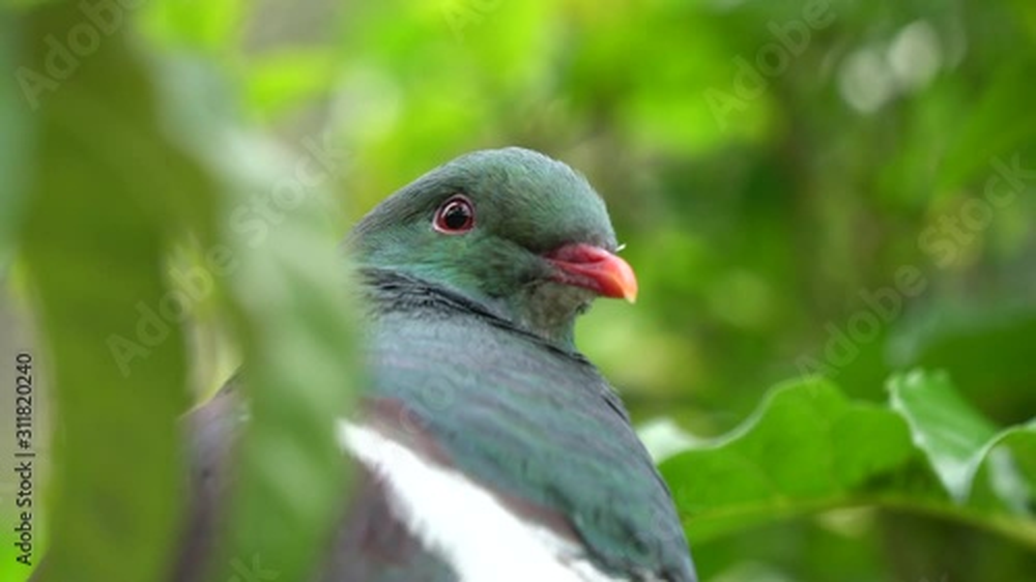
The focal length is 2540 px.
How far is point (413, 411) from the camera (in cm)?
52.9
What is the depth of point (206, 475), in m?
0.500
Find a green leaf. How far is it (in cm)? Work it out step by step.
Position in the image: (786, 460)
Endpoints: (676, 500), (902, 421)
Span in pixels = √((902 − 676)² + (500 − 421)²) = 239 px
Actual span ≈ 6.0 cm
Distance from the camera = focal length × actual span / span in pixels = 2540 × 6.0 / 239 = 63.8 cm
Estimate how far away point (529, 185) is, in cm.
64.1
